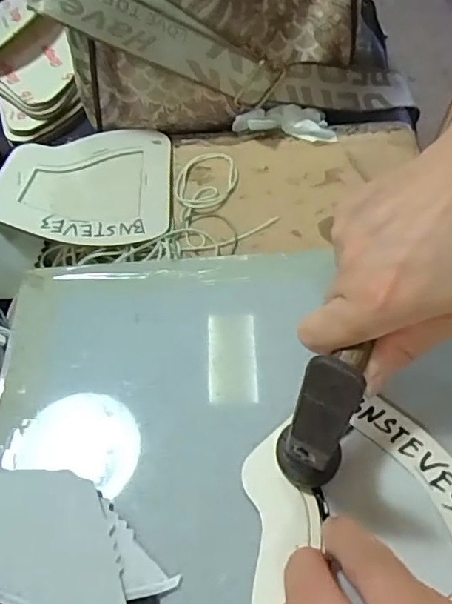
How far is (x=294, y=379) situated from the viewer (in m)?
0.281

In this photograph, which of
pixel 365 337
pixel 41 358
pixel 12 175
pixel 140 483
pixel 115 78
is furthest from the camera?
pixel 115 78

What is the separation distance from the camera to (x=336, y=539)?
221mm

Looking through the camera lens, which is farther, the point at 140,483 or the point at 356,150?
the point at 356,150

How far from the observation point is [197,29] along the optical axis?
1.236ft

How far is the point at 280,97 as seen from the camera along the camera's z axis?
427 millimetres

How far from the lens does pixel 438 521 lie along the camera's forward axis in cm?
24.2

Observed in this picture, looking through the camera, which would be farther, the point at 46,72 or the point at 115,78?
the point at 46,72

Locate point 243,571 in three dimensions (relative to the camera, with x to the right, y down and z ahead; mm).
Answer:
(8, 117, 237)

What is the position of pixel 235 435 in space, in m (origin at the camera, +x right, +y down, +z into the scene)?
(0.005, 0.067, 0.273)

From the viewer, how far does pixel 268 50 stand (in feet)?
1.335

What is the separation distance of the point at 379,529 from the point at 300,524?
0.112 feet

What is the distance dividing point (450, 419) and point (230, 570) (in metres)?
0.128

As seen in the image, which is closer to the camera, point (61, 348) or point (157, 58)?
point (61, 348)

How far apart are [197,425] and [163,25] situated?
0.278m

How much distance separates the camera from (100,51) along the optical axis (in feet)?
1.272

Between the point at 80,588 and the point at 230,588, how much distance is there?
0.063 meters

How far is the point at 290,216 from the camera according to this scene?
1.255 ft

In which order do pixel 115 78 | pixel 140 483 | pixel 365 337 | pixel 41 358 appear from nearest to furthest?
pixel 365 337
pixel 140 483
pixel 41 358
pixel 115 78

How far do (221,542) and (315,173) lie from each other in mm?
268

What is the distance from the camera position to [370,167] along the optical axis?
1.310 ft

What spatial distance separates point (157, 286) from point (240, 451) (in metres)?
0.113

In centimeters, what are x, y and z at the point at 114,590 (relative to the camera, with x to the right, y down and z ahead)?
(-4.7, 12.0, 22.7)
